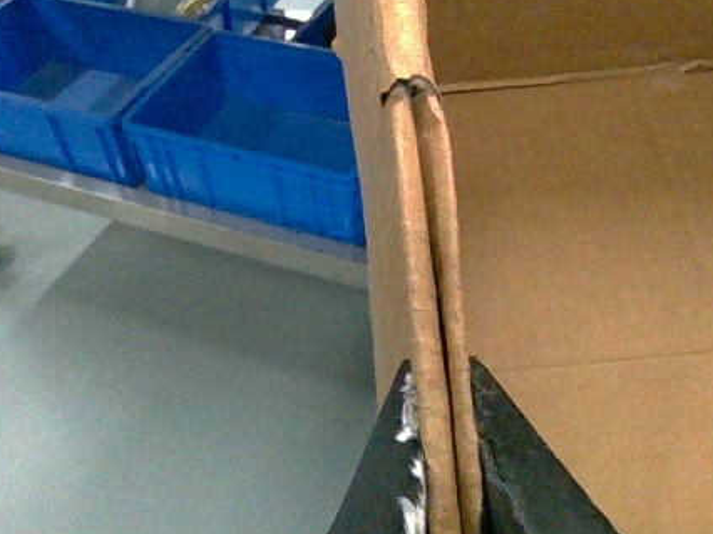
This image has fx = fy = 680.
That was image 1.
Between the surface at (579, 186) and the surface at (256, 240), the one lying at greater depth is the surface at (256, 240).
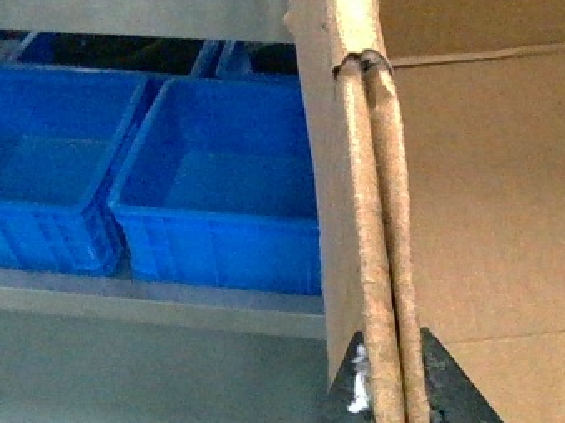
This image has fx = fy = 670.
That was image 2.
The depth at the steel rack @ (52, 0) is 691mm.
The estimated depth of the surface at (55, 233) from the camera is 970mm.
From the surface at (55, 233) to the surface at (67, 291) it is 101mm.
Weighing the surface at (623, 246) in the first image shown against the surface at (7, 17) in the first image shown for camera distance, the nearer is the surface at (623, 246) in the first image shown.
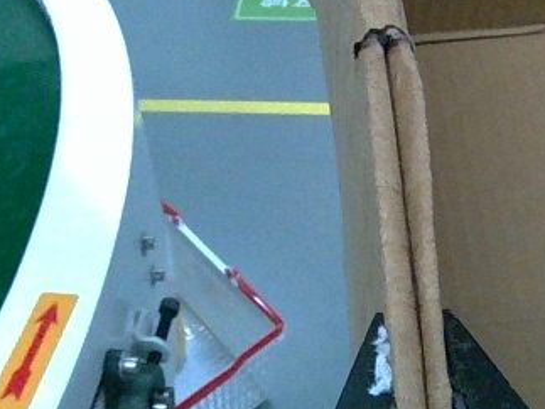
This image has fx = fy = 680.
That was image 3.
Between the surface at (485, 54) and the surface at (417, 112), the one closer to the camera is the surface at (417, 112).
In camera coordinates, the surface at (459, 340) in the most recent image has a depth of 81mm.
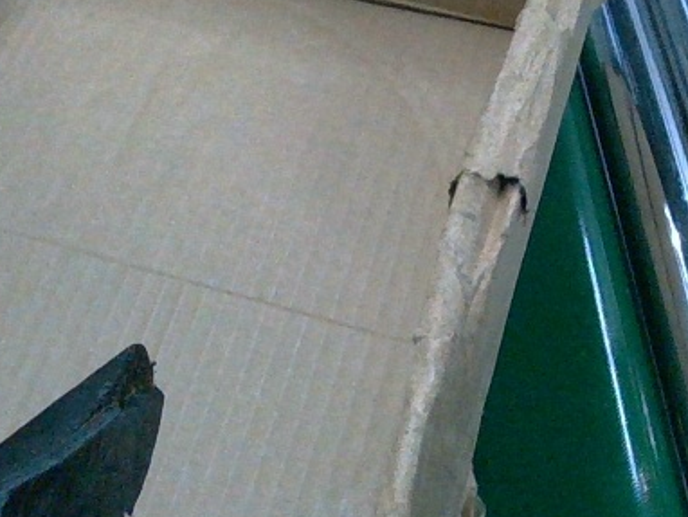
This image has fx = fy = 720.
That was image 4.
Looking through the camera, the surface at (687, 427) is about 271mm away.
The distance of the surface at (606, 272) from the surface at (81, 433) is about 251mm.
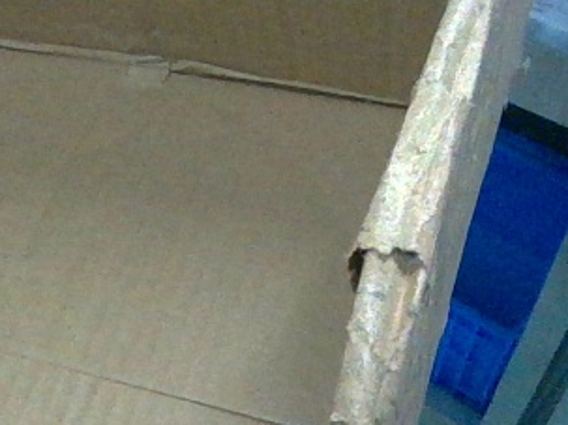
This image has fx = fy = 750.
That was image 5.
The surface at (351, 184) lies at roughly 314mm from the camera.
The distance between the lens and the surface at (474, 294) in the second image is 274mm.
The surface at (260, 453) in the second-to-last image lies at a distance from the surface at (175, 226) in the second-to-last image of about 98mm.
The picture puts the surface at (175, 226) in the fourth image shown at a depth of 298mm.
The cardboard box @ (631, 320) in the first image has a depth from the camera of 281mm.
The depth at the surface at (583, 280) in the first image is 289mm.
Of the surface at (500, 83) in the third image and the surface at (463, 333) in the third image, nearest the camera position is the surface at (463, 333) in the third image.
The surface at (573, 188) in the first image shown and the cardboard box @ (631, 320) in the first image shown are 67mm apart.
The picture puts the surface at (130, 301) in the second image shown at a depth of 1017mm.
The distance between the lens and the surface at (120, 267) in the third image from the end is 516mm.
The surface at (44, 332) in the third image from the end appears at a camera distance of 443mm.
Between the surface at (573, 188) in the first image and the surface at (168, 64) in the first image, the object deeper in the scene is the surface at (168, 64) in the first image.
